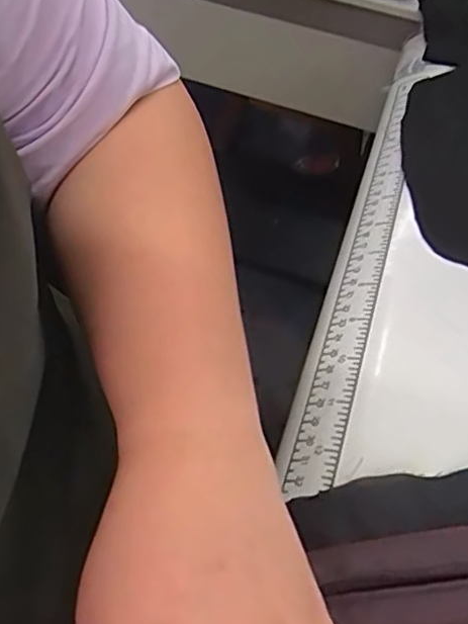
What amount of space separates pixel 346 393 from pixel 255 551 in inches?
4.18

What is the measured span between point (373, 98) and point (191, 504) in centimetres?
46.3

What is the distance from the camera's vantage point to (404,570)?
25.7 cm

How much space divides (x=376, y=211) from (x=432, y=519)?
0.189m

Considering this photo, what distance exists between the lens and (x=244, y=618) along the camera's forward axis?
0.683 feet

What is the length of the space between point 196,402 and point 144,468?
30 mm

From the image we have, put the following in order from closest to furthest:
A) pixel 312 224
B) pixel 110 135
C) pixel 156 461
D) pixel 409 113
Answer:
pixel 156 461, pixel 110 135, pixel 409 113, pixel 312 224

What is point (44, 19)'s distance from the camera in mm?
250

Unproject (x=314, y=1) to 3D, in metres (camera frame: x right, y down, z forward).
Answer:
(0.075, -0.284, 0.549)

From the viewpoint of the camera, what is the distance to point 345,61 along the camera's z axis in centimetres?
57.7

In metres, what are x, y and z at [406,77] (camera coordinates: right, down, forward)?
(0.140, -0.188, 0.492)

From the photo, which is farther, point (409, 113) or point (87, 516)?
point (409, 113)

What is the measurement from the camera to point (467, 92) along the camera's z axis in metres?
0.454

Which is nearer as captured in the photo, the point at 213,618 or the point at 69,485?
the point at 213,618

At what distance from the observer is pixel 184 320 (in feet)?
0.866

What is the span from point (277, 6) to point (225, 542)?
510 millimetres

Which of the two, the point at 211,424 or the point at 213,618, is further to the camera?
the point at 211,424

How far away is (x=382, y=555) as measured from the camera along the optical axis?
26.1cm

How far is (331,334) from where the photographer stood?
0.345m

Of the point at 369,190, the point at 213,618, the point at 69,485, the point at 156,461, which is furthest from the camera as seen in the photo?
the point at 369,190

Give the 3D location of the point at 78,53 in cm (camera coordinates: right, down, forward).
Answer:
(-7.0, -11.6, 27.0)

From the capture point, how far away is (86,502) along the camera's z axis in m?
0.328

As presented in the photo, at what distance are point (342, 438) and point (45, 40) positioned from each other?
0.712ft
